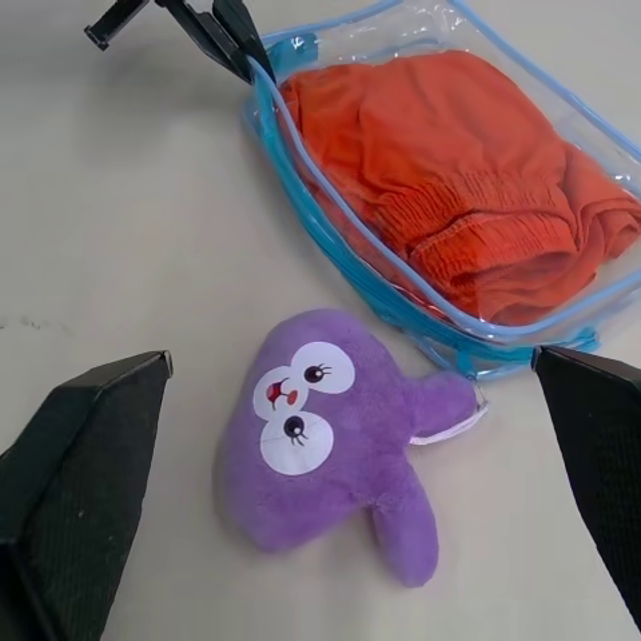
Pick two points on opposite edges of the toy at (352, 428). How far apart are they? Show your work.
True size ≈ 7.7 cm
Endpoints: (319, 535), (380, 342)
Apparent size = √((380 - 319)² + (535 - 342)²) = 202 px
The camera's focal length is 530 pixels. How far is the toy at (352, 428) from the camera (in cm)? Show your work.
Depth = focal length × true size / apparent size = 530 × 7.7 / 202 = 20.2 cm
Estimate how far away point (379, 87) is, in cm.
32.0
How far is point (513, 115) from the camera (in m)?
0.309
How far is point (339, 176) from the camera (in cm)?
28.8
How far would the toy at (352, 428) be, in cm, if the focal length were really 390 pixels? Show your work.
Depth = focal length × true size / apparent size = 390 × 7.7 / 202 = 14.9 cm
